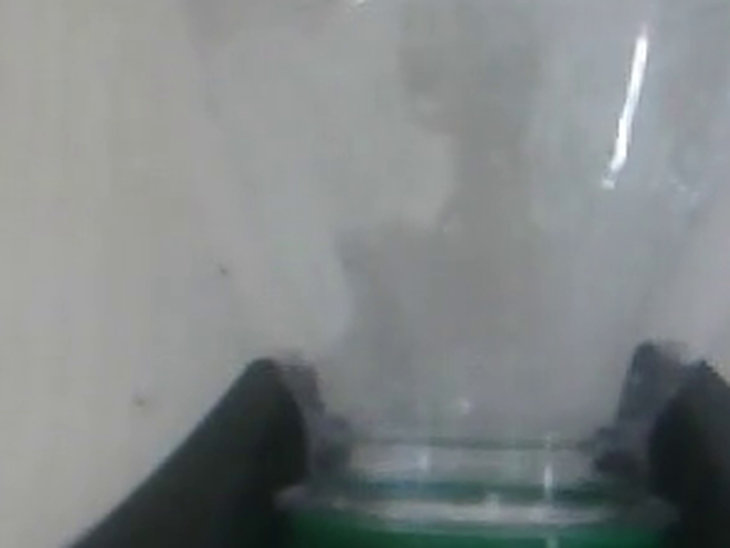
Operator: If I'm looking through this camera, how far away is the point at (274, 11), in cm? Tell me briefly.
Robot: Roughly 15 centimetres from the viewpoint.
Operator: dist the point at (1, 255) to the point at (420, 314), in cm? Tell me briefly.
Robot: Approximately 5 centimetres.
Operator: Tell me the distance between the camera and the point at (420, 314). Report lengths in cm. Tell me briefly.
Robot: The depth is 14 centimetres.
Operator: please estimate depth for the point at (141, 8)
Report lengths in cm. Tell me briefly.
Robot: Somewhere near 15 centimetres.
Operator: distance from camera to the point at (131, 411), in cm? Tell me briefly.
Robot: Approximately 15 centimetres.
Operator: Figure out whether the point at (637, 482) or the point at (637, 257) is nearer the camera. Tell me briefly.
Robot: The point at (637, 482) is closer.
